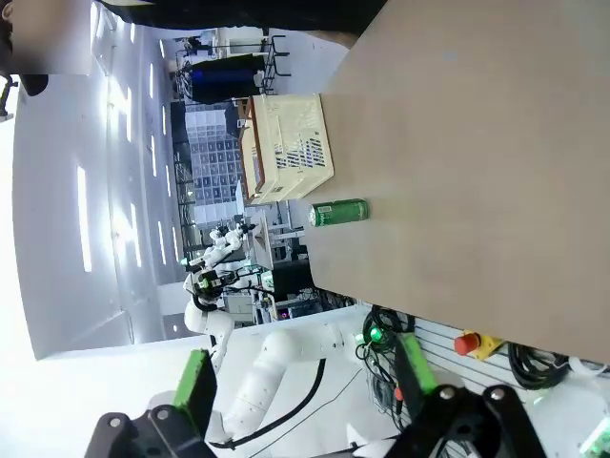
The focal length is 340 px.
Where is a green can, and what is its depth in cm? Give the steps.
Position in the image: (337, 212)
Opposite edges: (310, 216), (367, 208)
Apparent size = √((367 - 310)² + (216 - 208)²) = 58 px
Physical size ≈ 13.8 cm
Distance from the camera = focal length · physical size / apparent size = 340 · 13.8 / 58 = 80.9 cm
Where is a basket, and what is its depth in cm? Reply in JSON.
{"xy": [287, 159], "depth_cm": 93.5}
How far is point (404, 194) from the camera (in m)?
0.63
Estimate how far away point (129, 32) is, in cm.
421.0
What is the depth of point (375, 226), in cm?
76.7
